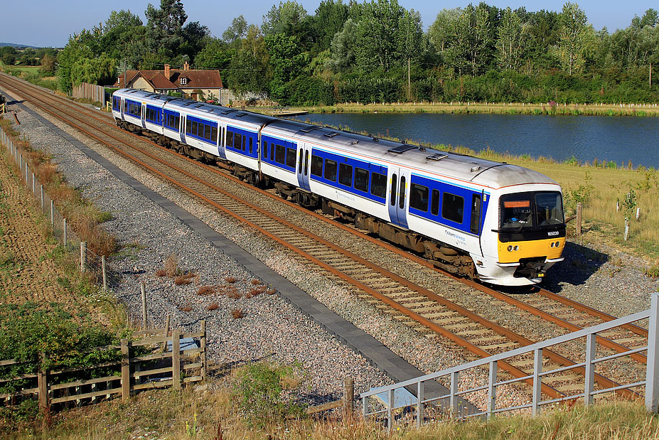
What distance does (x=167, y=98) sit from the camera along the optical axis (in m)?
39.8

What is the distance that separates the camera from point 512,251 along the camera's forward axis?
47.8 ft

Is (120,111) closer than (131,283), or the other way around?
(131,283)

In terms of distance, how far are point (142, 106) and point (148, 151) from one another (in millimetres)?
6202

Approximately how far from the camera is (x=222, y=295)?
15.6 meters

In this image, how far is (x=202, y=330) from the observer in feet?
37.3

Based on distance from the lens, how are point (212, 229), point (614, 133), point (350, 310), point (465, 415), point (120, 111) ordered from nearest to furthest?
point (465, 415), point (350, 310), point (212, 229), point (120, 111), point (614, 133)

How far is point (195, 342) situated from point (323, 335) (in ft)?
7.66

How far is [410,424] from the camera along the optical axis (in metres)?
8.99

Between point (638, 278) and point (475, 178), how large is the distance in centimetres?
514

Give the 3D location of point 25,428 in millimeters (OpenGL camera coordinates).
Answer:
(-4140, -2837, -9721)

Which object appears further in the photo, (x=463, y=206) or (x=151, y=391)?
(x=463, y=206)

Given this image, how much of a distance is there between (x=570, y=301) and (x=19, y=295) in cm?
1232

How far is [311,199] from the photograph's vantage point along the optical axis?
23996mm

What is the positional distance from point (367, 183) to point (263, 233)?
144 inches

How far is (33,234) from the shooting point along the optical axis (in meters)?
22.4

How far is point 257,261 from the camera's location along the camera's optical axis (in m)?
18.1

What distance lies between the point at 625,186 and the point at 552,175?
4945mm

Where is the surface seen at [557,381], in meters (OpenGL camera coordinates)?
(3.67, -2.59, -11.10)

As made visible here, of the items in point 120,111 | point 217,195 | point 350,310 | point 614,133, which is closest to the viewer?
point 350,310

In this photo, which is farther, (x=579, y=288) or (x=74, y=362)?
(x=579, y=288)

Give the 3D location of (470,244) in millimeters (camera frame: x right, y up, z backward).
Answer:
(3116, -532, -15247)

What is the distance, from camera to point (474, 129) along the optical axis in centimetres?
6756
